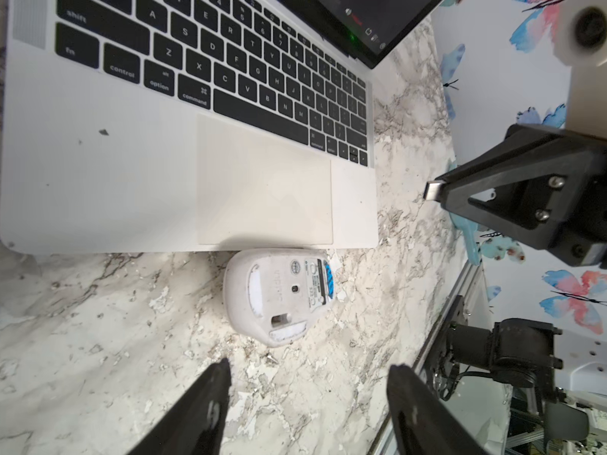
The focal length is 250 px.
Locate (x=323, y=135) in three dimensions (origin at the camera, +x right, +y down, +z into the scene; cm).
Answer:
(2.1, -9.0, 26.8)

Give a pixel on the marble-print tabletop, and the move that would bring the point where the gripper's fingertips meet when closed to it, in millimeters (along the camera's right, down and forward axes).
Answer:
(59, 334), offset (-127, -1, 37)

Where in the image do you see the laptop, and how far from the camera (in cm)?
[98,158], 14.3 cm

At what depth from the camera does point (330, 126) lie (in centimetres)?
27.6

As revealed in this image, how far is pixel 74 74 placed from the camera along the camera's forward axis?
0.14 metres

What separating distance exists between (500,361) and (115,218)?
0.50 m

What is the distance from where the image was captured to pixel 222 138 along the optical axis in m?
0.19

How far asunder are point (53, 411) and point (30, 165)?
0.377 feet

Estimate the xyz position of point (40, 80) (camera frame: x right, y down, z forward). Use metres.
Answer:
(-0.130, -0.068, 0.130)

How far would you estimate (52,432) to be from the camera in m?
0.13

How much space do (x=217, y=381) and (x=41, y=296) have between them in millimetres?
110

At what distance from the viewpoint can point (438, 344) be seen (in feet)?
1.41

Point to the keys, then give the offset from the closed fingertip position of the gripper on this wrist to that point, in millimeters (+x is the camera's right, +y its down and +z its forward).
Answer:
(216, 58), offset (-66, -169, 99)

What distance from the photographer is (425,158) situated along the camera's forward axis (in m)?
0.47

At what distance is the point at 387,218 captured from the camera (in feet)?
1.18

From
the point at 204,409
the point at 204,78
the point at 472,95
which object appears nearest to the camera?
the point at 204,409

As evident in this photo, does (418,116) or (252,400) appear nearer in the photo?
(252,400)

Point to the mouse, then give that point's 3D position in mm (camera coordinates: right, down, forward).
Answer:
(275, 295), at (-20, 46, 183)

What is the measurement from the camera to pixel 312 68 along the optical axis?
0.858 feet

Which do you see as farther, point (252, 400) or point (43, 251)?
point (252, 400)

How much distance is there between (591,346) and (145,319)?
52.7cm
